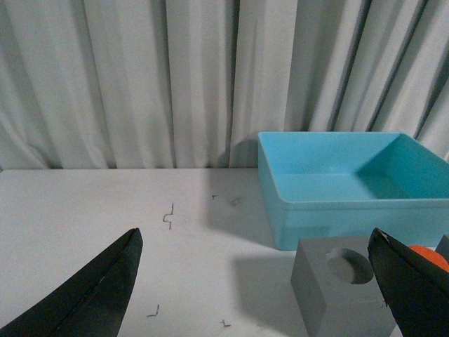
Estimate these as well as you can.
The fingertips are 26 centimeters off the table.
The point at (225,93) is 18 centimeters above the table.
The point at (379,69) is 22 centimeters above the table.
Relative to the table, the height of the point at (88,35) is 28 centimeters.
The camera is 34 centimeters above the table.
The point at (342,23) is 30 centimeters above the table.
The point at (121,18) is 31 centimeters above the table.
